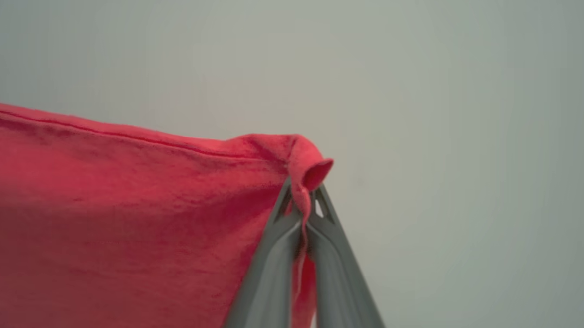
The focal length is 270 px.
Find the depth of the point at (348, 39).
I'd estimate 13.4 in.
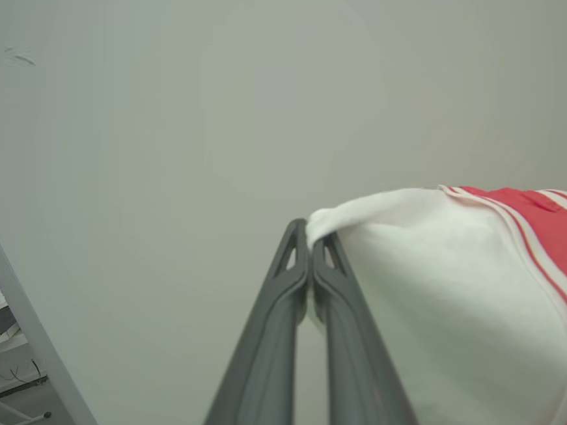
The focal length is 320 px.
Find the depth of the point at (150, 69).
I'd estimate 13.8 in.
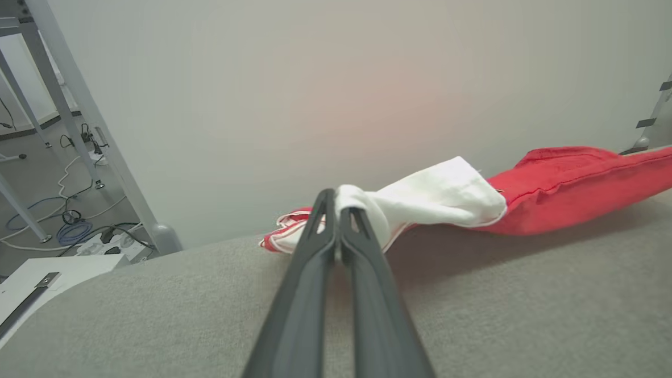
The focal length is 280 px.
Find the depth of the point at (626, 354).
I'd estimate 7.2 in.
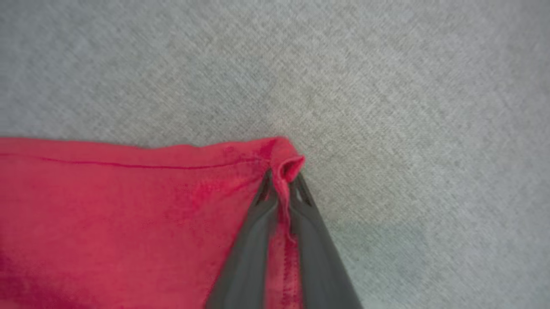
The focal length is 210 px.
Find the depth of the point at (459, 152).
I'd estimate 4.0 in.
